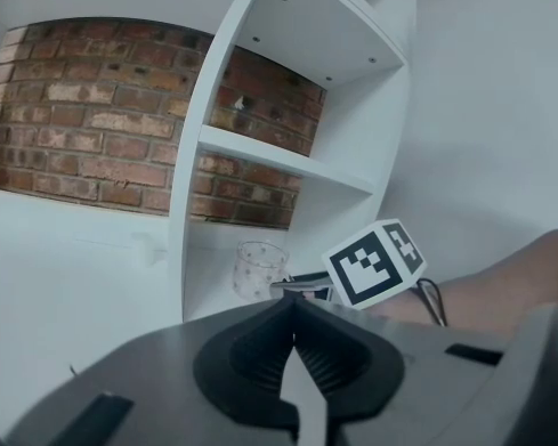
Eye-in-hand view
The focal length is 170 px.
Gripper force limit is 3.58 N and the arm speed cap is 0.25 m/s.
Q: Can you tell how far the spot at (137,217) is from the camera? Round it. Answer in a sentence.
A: Its depth is about 33 centimeters.
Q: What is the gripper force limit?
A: 3.58 N
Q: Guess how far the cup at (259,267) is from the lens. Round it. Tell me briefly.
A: About 27 centimeters.
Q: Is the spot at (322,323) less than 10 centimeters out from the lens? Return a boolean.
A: True
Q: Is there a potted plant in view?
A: No, there isn't.
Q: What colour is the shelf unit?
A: White
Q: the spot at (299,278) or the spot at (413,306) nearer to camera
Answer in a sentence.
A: The closer one is the spot at (413,306).
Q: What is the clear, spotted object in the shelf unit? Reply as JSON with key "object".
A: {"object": "glass cup"}
